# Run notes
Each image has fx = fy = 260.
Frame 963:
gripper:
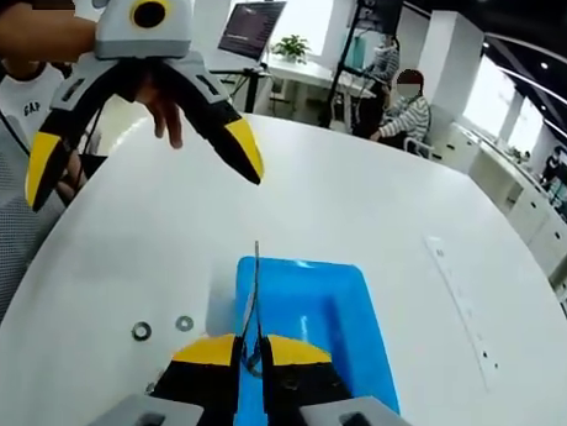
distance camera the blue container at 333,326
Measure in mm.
246
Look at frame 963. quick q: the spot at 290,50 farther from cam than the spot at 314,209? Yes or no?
Yes
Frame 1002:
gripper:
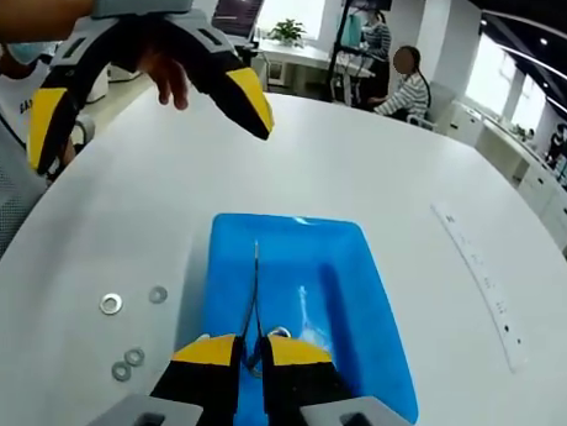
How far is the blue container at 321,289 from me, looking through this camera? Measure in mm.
221
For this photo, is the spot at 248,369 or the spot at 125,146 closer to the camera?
spot at 248,369
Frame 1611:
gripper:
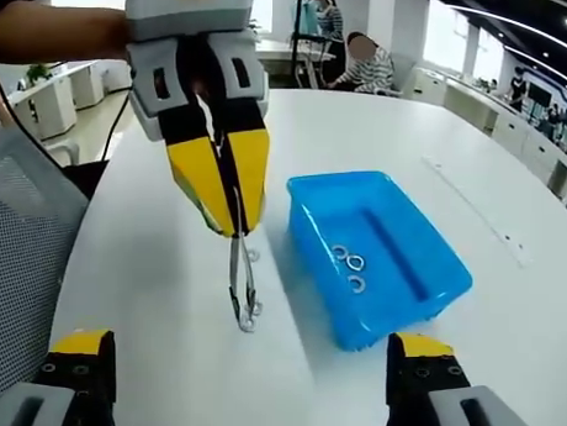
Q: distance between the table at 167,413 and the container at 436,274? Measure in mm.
249
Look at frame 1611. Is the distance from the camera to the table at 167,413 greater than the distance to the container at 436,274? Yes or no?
No
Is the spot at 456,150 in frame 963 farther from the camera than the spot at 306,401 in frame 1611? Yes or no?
Yes
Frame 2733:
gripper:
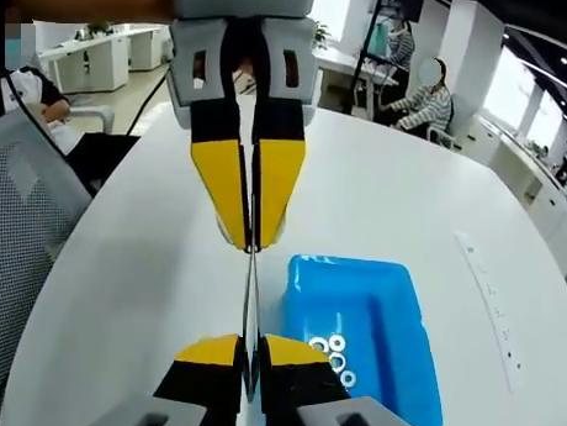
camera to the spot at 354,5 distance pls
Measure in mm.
2944
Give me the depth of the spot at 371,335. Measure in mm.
228
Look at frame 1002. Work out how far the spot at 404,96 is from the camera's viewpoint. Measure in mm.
1713
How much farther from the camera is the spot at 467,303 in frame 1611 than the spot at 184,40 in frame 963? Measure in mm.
57
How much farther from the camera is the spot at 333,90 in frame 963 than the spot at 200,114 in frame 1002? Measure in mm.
1278
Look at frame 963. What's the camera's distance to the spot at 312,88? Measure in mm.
2645
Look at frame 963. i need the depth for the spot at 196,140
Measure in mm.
499
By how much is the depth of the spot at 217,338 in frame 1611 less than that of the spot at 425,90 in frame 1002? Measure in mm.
1491
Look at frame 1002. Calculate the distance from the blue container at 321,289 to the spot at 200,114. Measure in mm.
421
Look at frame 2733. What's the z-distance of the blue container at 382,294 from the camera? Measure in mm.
250
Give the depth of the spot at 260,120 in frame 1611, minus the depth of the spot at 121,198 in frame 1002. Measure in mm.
-132
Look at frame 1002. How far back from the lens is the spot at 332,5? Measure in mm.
3031
